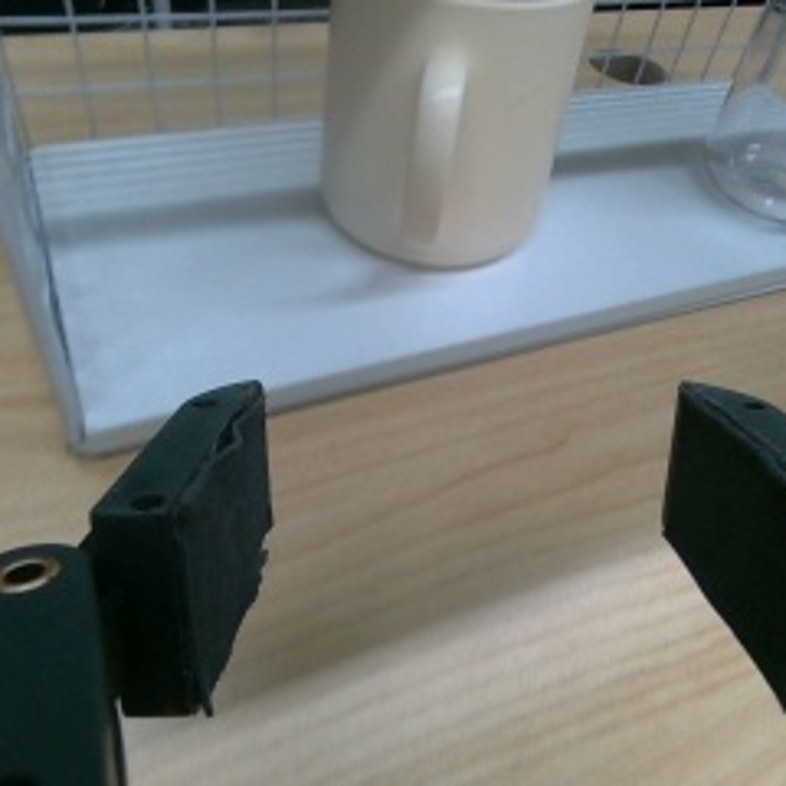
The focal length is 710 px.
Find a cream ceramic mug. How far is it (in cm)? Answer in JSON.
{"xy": [450, 70], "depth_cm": 19.9}
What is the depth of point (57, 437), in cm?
20.7
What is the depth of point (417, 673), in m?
0.17
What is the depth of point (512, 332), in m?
0.24
